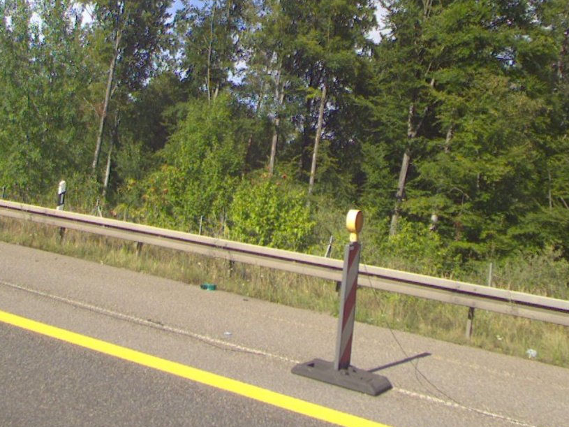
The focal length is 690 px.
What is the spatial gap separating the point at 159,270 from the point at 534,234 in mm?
31294

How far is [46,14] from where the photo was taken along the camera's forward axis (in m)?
28.7

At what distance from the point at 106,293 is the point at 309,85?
63.2m

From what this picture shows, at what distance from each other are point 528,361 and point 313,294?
10.3 ft

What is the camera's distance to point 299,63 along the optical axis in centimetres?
6417

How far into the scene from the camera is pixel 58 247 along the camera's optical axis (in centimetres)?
1279

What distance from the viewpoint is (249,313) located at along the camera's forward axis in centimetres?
902

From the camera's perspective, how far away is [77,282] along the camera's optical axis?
9461mm

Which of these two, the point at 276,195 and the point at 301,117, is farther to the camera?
the point at 301,117

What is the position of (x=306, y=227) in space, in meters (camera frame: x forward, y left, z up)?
(20.64, -0.60, -0.40)

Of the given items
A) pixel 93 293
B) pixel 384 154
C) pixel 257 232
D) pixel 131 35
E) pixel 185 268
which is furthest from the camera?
pixel 131 35

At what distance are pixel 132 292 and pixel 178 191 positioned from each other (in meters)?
14.2

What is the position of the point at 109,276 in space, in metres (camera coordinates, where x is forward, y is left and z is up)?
(10.47, 2.70, -0.93)

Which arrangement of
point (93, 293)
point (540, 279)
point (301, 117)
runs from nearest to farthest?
1. point (93, 293)
2. point (540, 279)
3. point (301, 117)

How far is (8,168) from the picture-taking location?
27.6 m

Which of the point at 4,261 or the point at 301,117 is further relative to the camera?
the point at 301,117

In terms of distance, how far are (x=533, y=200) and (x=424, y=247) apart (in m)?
13.8

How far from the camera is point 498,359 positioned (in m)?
8.39

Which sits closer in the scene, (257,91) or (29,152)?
(29,152)

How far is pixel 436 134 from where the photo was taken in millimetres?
56682

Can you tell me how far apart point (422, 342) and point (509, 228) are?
31.7m

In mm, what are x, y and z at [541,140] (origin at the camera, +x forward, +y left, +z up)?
(47939, -17262, 4826)

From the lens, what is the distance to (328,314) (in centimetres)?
997
